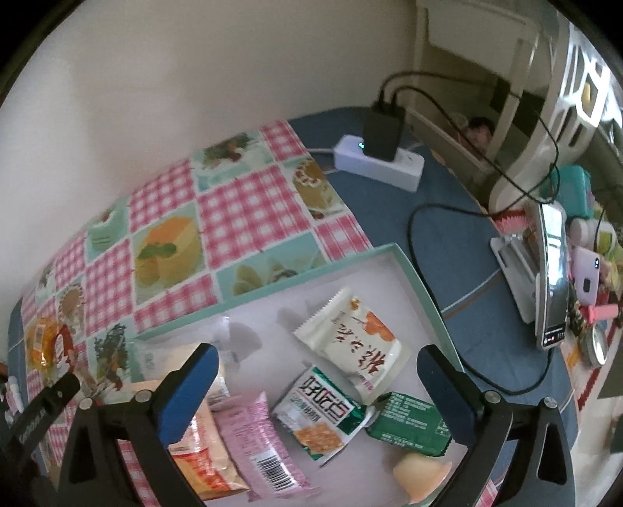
Input: Looking at this photo, is the green-and-white cracker packet at pixel (317,413) or the orange-and-red packet at pixel (199,456) farther from where the picture was taken?
Output: the green-and-white cracker packet
Input: At what distance from the camera does the barcode at pixel (276,472) appear?
Output: 12.9 centimeters
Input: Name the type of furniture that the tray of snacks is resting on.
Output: A table
Input: Say the depth of the dark green packet at pixel (409,423).
Output: 14.6 centimeters
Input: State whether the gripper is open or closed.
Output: Open
Input: How far do you reckon the green-and-white cracker packet at pixel (317,413) is from the dark green packet at pixel (409,423)?
Output: 7.0 centimeters
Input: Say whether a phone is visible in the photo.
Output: Yes, it is.
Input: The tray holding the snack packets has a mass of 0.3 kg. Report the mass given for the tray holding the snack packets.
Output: The tray's mass is given as 0.3 kg.
